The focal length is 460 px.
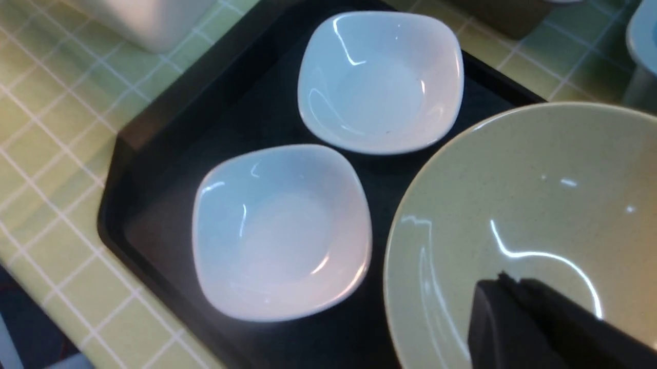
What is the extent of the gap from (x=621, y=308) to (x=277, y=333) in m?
0.23

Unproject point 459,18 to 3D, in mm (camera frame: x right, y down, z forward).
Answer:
(109, -157, 420)

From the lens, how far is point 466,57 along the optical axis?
1.275ft

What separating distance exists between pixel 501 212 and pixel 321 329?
5.98 inches

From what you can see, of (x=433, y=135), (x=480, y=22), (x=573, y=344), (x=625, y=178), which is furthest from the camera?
(x=480, y=22)

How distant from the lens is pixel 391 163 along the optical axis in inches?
14.77

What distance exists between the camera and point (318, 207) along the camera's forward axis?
0.36 metres

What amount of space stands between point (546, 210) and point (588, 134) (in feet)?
0.20

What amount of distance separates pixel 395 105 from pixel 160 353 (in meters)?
0.27

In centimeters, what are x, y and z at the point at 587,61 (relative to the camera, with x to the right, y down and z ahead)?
(21.0, -11.0, 39.3)

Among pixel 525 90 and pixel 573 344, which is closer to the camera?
pixel 573 344

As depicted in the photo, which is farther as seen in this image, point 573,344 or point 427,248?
point 427,248

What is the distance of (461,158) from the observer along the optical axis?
0.30 m

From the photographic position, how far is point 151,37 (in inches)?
16.14

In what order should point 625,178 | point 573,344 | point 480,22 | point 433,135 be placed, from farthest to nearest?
1. point 480,22
2. point 433,135
3. point 625,178
4. point 573,344

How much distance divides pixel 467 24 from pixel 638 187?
0.21 meters

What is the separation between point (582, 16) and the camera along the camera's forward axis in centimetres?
40.8

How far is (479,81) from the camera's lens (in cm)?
38.9

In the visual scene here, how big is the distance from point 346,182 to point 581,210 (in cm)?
16.2

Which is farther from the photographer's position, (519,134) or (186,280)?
(186,280)

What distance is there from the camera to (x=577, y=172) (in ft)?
1.00

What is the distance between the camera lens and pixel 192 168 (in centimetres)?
39.0

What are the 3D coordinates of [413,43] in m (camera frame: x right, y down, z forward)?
(0.062, -0.123, 0.384)
